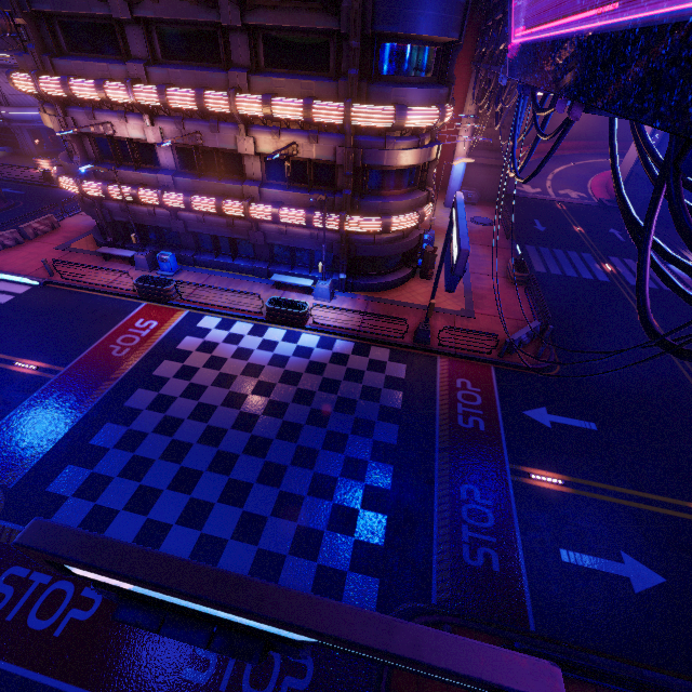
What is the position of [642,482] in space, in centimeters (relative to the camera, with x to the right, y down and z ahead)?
(1078, 497, 1257)

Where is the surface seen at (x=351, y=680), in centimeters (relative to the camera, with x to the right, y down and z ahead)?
(14, 795, 822)

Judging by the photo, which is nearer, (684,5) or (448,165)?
(684,5)

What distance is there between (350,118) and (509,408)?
1416cm

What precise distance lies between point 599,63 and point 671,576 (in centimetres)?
1356

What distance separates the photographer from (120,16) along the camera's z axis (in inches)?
581

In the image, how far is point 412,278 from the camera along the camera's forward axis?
22.7m

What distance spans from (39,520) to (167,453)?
961cm

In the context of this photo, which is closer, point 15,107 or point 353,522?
point 353,522

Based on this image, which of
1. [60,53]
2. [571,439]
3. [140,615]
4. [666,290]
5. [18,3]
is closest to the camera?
[140,615]

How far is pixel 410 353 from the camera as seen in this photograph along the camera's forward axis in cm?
1731

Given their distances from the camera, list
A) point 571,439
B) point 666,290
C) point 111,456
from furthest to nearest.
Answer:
point 666,290 → point 571,439 → point 111,456

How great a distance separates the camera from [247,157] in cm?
1783

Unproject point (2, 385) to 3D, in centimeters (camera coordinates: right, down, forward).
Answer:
(-1426, 164, 1438)

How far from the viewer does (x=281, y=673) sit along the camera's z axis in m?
8.25

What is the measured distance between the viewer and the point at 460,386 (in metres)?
15.7

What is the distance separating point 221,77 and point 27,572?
19454mm

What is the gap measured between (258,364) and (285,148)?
9777 millimetres

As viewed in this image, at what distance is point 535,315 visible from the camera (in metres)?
20.2

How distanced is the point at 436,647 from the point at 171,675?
343 inches

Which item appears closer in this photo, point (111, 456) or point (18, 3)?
point (111, 456)

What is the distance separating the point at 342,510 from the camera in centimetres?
1122

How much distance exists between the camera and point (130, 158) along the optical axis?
64.0 feet
